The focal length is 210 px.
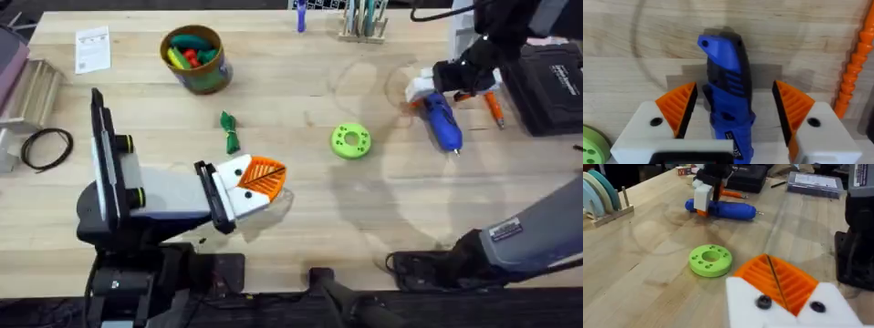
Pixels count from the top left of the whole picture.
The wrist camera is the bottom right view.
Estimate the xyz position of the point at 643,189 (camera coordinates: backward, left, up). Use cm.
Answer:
(-75.1, 30.9, 20.3)

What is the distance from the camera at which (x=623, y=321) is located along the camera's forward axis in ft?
1.03

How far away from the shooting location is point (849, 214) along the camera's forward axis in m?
0.42

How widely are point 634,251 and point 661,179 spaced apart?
49.9 centimetres

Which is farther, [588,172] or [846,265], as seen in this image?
[588,172]

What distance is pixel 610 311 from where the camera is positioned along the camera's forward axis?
1.072 ft

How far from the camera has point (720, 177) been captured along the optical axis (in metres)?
0.52

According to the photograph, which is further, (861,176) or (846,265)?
(846,265)

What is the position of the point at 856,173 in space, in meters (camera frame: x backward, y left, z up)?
(-0.392, -0.227, 0.129)

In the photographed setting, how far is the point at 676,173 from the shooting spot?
927 millimetres

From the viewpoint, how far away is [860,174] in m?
0.39

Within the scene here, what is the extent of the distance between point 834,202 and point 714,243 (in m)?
0.50

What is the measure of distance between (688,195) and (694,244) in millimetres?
299

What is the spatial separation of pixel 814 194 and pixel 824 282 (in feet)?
1.57

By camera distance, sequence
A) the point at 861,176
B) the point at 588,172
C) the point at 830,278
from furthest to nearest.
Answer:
the point at 588,172 > the point at 830,278 > the point at 861,176

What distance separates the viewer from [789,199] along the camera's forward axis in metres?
0.76

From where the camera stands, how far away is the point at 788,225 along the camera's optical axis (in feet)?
1.98
